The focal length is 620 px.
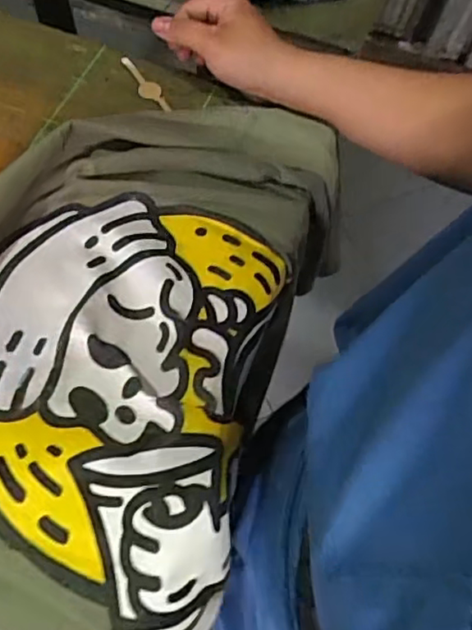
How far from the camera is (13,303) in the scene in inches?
14.68

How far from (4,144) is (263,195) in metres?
0.199

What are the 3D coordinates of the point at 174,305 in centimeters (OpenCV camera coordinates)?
(-3.9, -0.6, 38.3)

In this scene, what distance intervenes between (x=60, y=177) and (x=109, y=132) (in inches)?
1.86

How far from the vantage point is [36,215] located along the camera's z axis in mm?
409

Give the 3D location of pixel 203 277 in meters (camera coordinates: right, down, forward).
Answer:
(-0.021, -0.025, 0.401)

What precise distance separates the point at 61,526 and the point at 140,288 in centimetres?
14.8

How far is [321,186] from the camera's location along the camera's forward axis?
0.460m

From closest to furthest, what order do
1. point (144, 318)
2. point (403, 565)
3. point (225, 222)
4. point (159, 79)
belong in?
point (403, 565) < point (144, 318) < point (225, 222) < point (159, 79)

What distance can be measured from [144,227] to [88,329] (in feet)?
0.290

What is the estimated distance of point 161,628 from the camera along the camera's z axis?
305 mm

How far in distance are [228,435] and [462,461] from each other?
0.459 ft

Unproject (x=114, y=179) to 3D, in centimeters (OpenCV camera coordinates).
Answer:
(-8.5, -9.5, 42.0)

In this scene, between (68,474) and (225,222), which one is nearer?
(68,474)

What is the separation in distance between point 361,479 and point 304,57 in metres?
0.315

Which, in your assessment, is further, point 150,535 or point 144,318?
point 144,318

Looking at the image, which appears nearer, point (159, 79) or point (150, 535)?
point (150, 535)

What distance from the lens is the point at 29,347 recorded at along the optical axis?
1.194 feet

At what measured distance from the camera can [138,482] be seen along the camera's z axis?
32.6cm

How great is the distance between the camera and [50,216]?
1.333 feet

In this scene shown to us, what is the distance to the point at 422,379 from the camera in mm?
273

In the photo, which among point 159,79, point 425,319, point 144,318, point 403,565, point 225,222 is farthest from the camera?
point 159,79

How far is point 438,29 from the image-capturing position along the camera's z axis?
188.0cm
